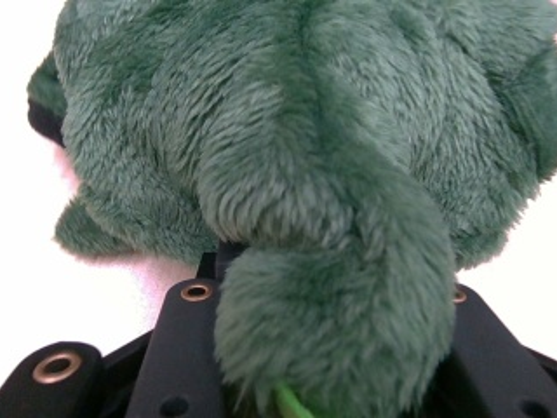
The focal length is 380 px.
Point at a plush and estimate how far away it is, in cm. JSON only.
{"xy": [338, 133], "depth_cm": 7.6}
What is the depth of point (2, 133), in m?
0.148
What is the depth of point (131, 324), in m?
0.122
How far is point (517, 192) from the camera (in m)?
0.095
